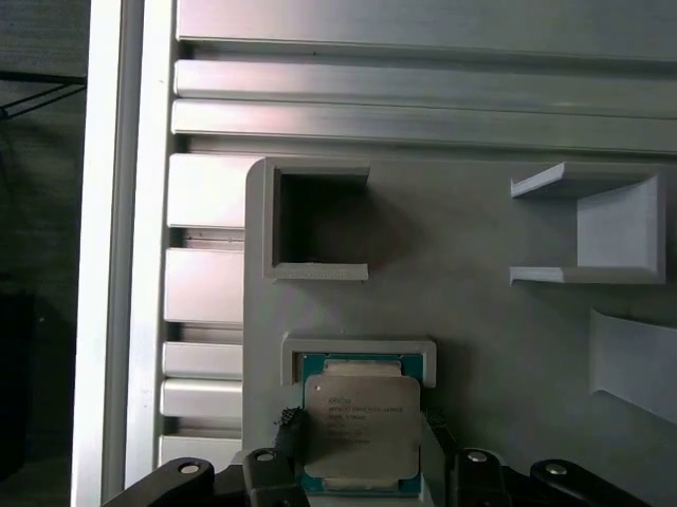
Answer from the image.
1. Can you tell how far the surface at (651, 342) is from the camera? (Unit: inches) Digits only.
5.5
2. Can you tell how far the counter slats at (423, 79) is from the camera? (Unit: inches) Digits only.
6.9
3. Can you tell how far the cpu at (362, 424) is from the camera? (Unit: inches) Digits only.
5.9
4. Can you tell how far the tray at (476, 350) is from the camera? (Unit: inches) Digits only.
6.6
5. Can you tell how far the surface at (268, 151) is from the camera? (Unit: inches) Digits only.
7.0
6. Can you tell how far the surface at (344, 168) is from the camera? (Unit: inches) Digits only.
5.2
